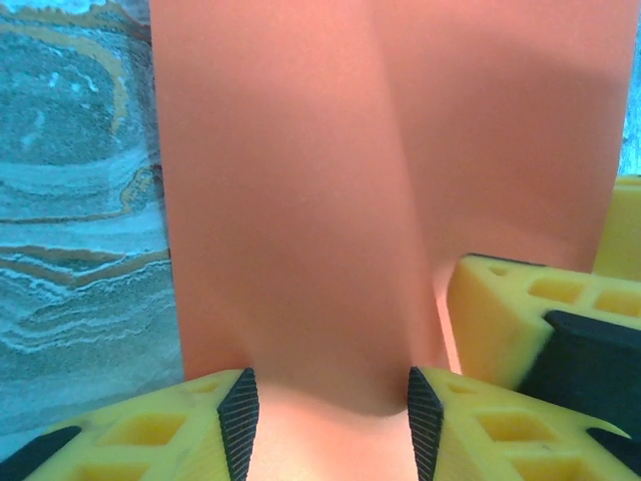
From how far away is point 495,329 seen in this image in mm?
85

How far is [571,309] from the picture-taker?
76 mm

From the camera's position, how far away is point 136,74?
2.75 inches

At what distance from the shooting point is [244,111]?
0.259 feet

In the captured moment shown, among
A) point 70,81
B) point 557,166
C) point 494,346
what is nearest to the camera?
point 70,81

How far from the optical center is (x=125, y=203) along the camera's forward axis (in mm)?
72

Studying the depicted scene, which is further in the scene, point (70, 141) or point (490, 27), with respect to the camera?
point (490, 27)

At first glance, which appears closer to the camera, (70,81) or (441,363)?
(70,81)

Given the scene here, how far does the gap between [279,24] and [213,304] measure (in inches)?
2.34

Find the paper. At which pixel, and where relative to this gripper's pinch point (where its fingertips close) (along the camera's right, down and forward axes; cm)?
(301, 200), offset (-0.7, -4.4, -0.5)

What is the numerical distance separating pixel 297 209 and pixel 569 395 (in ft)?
0.210

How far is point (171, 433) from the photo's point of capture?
0.069 meters

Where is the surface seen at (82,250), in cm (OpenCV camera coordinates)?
(-4.3, 0.2, 6.9)

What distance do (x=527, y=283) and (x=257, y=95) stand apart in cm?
7.2

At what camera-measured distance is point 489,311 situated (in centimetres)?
8.8

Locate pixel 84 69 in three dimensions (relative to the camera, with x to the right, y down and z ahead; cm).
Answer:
(-4.0, -2.9, 6.5)

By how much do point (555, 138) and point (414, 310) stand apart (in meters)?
0.076

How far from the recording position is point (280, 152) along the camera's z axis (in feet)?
0.274
